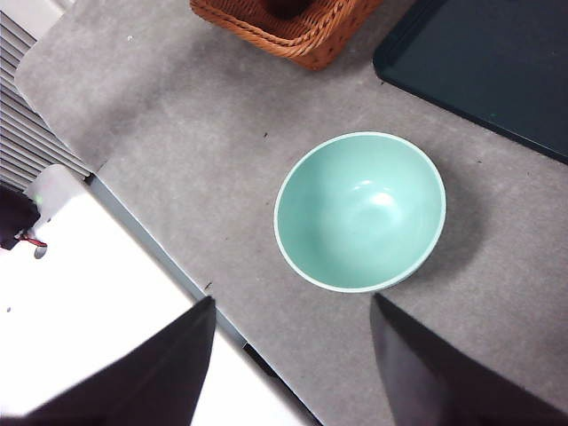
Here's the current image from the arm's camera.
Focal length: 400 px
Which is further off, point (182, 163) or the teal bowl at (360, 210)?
Point (182, 163).
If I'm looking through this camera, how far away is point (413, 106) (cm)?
35.5 cm.
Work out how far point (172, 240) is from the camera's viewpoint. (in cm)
39.4 cm.
